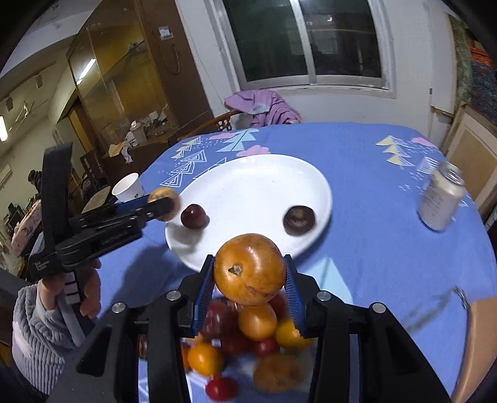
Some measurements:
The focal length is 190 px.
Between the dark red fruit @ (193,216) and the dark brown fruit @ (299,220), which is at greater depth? It's the dark red fruit.
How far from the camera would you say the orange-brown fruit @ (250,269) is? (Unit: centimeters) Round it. It's roughly 10 centimeters from the lens.
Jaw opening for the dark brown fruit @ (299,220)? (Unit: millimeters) That'd be about 42 millimeters.
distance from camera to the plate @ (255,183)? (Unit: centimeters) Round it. Maybe 35 centimeters.
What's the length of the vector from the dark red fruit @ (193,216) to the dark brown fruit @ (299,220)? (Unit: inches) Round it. Approximately 6 inches.
